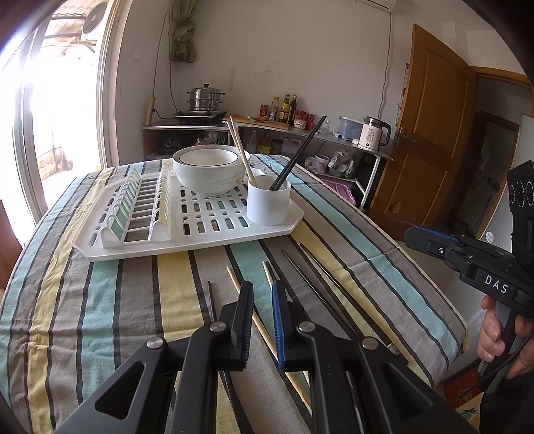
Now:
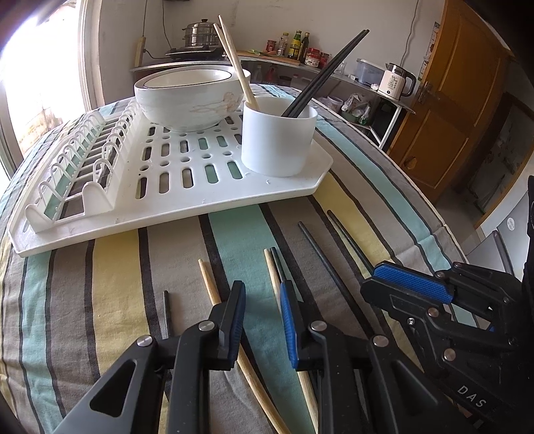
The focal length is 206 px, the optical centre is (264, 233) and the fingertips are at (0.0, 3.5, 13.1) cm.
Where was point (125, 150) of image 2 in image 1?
[168, 204]
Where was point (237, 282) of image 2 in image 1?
[246, 282]
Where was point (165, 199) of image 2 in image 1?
[203, 236]
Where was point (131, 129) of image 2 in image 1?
[168, 189]
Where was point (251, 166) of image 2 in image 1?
[252, 219]
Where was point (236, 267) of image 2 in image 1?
[247, 271]
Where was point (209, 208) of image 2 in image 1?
[229, 241]
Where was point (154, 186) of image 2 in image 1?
[195, 229]
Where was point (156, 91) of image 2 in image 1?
[190, 167]
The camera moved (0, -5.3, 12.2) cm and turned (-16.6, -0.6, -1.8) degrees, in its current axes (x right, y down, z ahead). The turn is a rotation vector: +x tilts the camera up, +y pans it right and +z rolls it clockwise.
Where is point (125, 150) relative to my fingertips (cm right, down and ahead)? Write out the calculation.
In image 1: (168, 204)
Lens distortion: too large to triangulate
Estimated depth: about 18.5 cm
Right of the camera: about -16.2 cm
Down from the camera: about -9.7 cm
Offset = (right, down, depth) - fingertips = (-16.2, -9.7, 18.5) - (0.0, 3.5, 13.1) = (-16.2, -13.2, 5.4) cm
Between the fingers? no
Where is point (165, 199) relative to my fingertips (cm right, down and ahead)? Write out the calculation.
In image 1: (203, 236)
Lens distortion: too large to triangulate
Estimated depth: about 15.5 cm
Right of the camera: about -8.2 cm
Down from the camera: about -2.8 cm
Offset = (right, down, depth) - fingertips = (-8.2, -2.8, 15.5) - (0.0, 3.5, 13.1) = (-8.2, -6.3, 2.4) cm
Between the fingers? no
